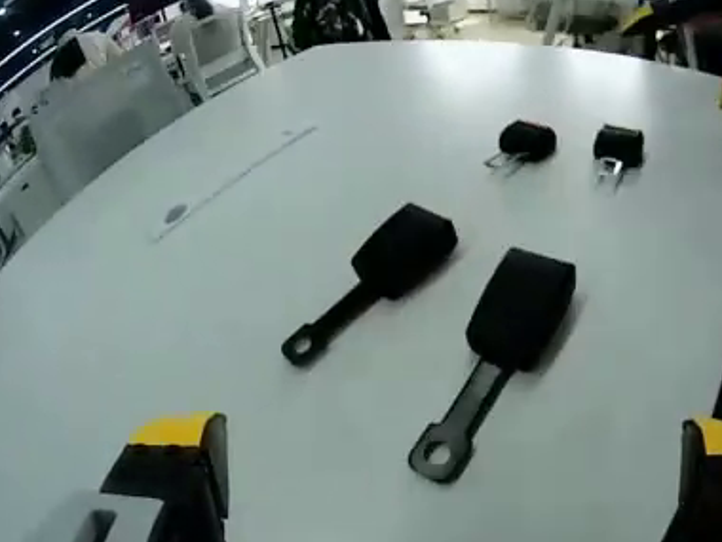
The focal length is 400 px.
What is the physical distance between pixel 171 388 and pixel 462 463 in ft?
0.75

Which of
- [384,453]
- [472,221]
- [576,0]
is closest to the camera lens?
[384,453]

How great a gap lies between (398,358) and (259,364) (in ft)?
0.34

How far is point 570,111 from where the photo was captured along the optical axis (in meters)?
0.41

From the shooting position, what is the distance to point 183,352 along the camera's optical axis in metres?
0.32

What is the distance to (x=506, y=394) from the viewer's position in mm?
216

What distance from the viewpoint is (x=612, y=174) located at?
31.1cm

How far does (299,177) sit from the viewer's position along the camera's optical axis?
463mm

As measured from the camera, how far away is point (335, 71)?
0.76 m

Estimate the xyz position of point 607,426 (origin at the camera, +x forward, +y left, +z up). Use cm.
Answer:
(17.9, -12.8, -9.1)

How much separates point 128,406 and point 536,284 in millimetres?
338

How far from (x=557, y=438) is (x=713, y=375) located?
106 millimetres

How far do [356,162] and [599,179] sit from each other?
26.5cm

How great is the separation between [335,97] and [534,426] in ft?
1.93

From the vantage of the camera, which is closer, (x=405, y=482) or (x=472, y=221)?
(x=405, y=482)

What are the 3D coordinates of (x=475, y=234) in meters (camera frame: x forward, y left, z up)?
(0.313, -0.092, 0.029)

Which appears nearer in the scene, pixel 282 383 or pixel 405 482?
pixel 405 482

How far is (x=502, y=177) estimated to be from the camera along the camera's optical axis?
0.35m

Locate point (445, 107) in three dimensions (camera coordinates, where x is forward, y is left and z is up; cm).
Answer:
(49.4, -10.7, 21.7)

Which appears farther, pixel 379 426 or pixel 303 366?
pixel 303 366

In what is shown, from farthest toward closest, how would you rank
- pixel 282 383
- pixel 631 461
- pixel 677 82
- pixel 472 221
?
pixel 677 82, pixel 472 221, pixel 282 383, pixel 631 461

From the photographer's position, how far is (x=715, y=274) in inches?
8.10

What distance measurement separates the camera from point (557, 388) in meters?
0.21
